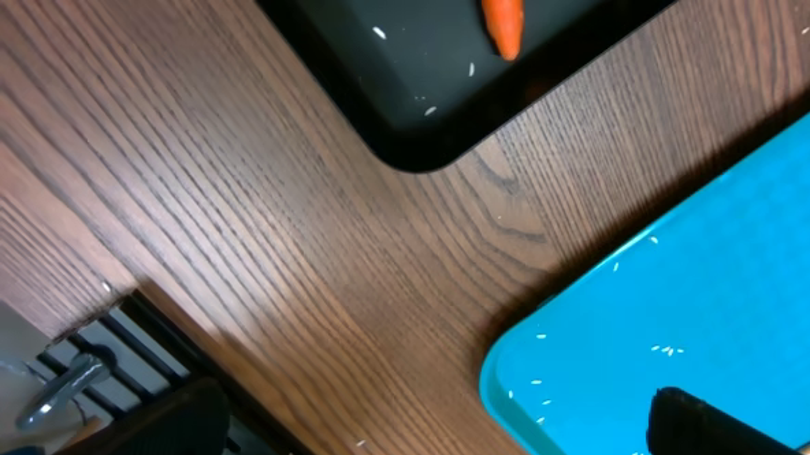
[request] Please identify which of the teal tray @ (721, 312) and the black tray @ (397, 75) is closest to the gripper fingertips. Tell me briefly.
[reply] Closer one's the black tray.
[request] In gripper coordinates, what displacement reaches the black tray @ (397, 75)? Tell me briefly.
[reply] Move 19 mm left, 53 mm up and 151 mm forward.
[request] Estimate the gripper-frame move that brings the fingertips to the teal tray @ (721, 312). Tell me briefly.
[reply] Shift 187 mm right, 95 mm down and 173 mm forward.
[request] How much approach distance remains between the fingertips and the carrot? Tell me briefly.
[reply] About 143 mm along the axis.
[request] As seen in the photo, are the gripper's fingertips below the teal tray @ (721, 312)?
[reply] Yes.
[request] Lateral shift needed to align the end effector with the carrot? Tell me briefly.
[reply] That's 28 mm right.
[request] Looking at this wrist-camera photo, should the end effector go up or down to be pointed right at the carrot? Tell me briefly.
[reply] That's a move up.
